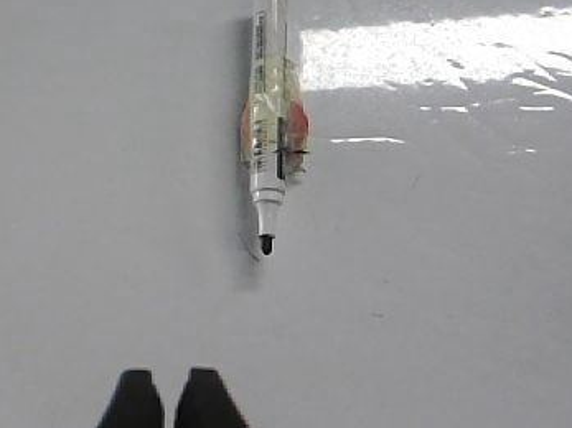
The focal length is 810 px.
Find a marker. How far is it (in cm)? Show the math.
Location: (269, 107)
Edges: (243, 107), (304, 107)
Apparent span = 304 - 243 = 61 px
True span: about 2.8 cm
Distance = focal length * true span / apparent span = 810 * 2.8 / 61 = 37.2 cm
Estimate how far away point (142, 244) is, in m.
0.35
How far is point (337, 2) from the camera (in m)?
0.39
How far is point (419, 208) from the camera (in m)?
0.35
